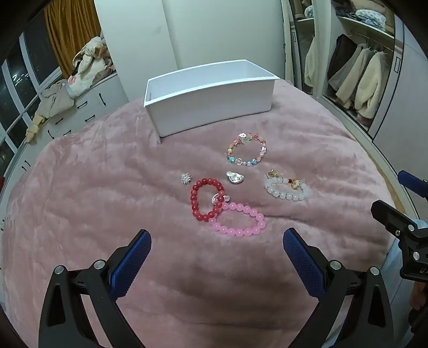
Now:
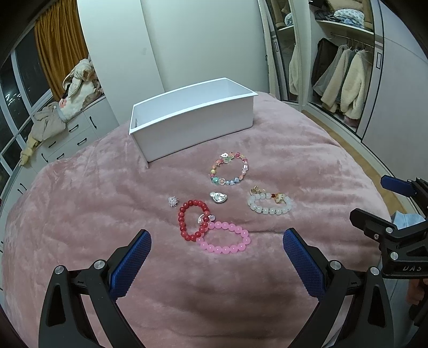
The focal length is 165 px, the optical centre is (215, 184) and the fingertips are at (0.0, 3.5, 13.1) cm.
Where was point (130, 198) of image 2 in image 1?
[139, 173]
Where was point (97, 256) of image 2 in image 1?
[99, 234]
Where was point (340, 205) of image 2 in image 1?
[354, 199]
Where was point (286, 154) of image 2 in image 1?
[304, 141]
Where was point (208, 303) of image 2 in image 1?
[216, 288]
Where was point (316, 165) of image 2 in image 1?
[333, 155]
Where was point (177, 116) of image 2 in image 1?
[194, 91]
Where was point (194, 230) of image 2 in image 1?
[207, 210]
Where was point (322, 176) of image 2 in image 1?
[339, 167]
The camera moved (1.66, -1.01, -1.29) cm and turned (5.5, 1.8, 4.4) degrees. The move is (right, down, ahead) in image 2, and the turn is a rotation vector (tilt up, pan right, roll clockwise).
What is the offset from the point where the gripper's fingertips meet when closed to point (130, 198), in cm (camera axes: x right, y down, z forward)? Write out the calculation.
Same point in image 1: (139, 173)
Lens distortion: too large to triangulate
Depth ≈ 31.1 cm
Right of the camera ≈ -17.7 cm
Down from the camera ≈ 3.0 cm
From the fingertips = (right, down, depth) - fingertips = (-17.7, 3.0, 31.1) - (0.0, 3.5, 13.1) = (-17.7, -0.5, 18.0) cm
Would the fingertips close on that exact spot? no
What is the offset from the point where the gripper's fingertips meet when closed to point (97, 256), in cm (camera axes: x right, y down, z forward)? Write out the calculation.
Same point in image 1: (99, 234)
Lens distortion: too large to triangulate
Depth ≈ 23.4 cm
Right of the camera ≈ -22.7 cm
Down from the camera ≈ 13.9 cm
From the fingertips = (right, down, depth) - fingertips = (-22.7, 13.9, 23.4) - (0.0, 3.5, 13.1) = (-22.7, 10.4, 10.3) cm
Would the fingertips close on that exact spot? no
